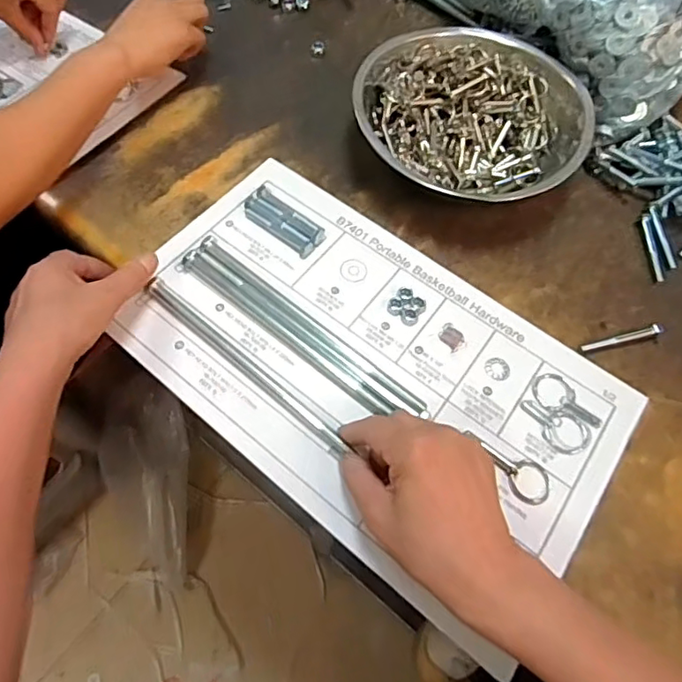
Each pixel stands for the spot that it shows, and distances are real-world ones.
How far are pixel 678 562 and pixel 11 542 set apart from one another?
1.352ft

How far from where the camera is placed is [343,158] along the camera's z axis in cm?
56.6

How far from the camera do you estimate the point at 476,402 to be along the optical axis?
45.0 cm

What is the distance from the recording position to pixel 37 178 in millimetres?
445

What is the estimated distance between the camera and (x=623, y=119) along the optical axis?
1.859 ft

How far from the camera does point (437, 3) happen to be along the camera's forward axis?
0.675 meters

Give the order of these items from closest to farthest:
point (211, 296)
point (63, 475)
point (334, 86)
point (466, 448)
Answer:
point (466, 448) < point (211, 296) < point (334, 86) < point (63, 475)

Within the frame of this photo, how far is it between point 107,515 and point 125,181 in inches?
30.00

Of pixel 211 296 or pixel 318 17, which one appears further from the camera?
pixel 318 17

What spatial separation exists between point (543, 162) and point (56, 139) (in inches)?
17.42

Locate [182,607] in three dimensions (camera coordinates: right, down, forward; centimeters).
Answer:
(-26.8, 43.5, 104.7)

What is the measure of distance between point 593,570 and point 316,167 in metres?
0.395

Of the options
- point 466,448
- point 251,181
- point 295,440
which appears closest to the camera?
point 466,448

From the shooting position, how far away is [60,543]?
107.4 cm

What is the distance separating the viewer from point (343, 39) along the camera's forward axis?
2.096 ft

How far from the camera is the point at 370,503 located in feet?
1.216

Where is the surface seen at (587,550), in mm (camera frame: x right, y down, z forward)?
(161, 133, 413)

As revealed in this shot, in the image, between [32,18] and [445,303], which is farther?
[32,18]

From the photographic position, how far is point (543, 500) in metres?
0.422

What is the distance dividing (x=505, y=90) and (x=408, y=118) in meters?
0.112

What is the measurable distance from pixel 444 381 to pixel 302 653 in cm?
77.2

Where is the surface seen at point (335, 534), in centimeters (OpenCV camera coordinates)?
(-0.4, 12.1, 40.2)
